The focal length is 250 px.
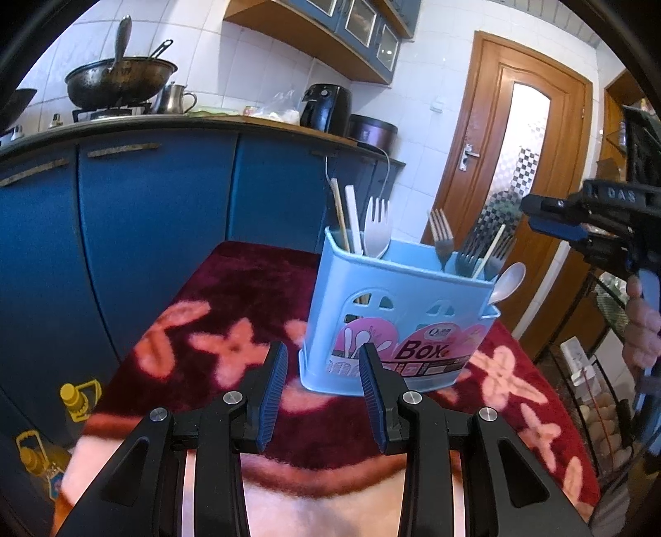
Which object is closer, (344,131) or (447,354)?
(447,354)

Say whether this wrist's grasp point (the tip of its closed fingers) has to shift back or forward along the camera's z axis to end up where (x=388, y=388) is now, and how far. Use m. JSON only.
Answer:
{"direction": "back", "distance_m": 0.046}

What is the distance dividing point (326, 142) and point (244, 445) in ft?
2.99

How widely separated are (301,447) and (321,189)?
2.925 feet

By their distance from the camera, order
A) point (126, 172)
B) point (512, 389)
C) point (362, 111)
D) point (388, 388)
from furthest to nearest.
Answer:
point (362, 111)
point (126, 172)
point (512, 389)
point (388, 388)

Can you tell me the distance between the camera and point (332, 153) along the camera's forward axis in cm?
86.1

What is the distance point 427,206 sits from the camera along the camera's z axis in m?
1.49

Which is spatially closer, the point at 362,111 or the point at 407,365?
the point at 407,365

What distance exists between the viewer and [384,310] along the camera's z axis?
18.6cm

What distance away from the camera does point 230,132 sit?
0.49 m

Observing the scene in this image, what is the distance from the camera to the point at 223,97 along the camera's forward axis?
82.8 cm

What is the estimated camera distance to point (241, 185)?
60.4 centimetres

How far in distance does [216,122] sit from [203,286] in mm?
369

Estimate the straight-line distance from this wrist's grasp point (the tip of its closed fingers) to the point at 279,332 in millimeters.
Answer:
169

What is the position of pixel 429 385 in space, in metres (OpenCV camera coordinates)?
(0.114, 0.112, 0.247)

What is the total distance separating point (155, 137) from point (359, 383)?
534 millimetres

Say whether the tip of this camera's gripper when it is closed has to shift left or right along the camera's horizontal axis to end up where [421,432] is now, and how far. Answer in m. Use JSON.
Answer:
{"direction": "right", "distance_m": 0.028}

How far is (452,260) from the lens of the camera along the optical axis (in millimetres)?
243

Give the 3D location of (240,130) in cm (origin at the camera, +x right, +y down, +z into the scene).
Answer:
(-20.2, -36.3, 50.7)

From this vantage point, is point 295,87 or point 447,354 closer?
point 447,354

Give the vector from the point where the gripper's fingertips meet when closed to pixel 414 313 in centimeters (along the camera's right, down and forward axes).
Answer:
(6.9, -1.1, 5.7)

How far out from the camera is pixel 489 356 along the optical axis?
32.0cm

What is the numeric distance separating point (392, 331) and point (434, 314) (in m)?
0.04

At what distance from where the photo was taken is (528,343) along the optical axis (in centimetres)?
113.5

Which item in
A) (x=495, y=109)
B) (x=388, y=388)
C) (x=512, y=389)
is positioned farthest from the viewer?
(x=495, y=109)

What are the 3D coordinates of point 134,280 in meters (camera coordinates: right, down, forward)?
(-0.427, -0.006, 0.453)

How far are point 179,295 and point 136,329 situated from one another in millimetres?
360
